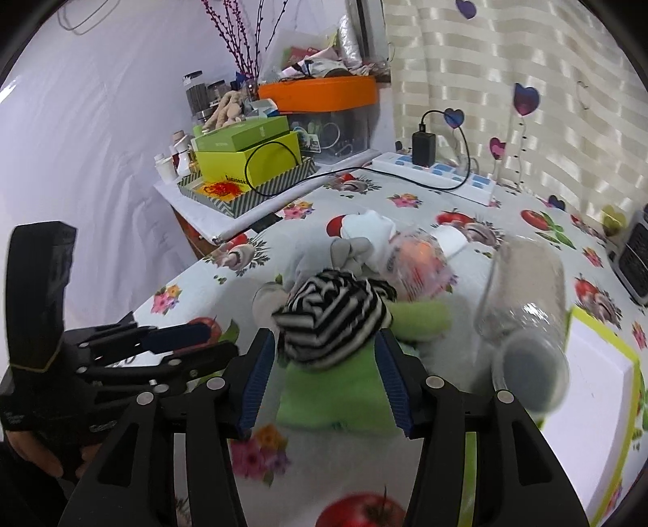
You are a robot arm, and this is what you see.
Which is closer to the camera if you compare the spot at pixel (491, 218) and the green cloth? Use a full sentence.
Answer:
Comparing how far the spot at pixel (491, 218) and the green cloth are from the camera, the nearer is the green cloth.
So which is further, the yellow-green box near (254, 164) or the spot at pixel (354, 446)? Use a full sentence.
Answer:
Ranking the yellow-green box near (254, 164) and the spot at pixel (354, 446) by depth, the farther comes out as the yellow-green box near (254, 164).
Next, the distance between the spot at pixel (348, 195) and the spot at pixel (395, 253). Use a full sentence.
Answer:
In the real scene, the spot at pixel (348, 195) and the spot at pixel (395, 253) are separated by 0.217 m, point to point.
